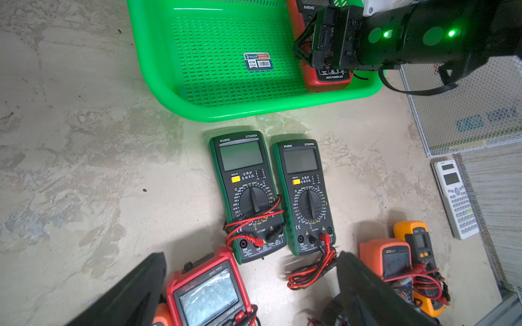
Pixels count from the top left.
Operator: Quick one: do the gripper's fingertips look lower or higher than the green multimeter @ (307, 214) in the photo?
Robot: Lower
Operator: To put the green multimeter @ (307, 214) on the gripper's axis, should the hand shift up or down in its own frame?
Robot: Down
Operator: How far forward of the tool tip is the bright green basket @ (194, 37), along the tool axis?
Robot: 29.8 cm
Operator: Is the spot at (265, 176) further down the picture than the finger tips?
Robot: No
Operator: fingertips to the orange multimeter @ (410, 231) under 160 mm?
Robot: No
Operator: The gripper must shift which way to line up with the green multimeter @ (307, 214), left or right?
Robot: Right
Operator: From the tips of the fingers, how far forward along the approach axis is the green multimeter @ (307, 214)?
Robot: 15.4 cm
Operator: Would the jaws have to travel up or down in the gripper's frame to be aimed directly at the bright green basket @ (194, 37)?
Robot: Up
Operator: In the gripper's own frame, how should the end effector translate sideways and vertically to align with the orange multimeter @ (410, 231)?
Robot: Right by 28.0 cm; down by 16.8 cm
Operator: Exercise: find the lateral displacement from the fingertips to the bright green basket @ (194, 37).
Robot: Left by 10.0 cm
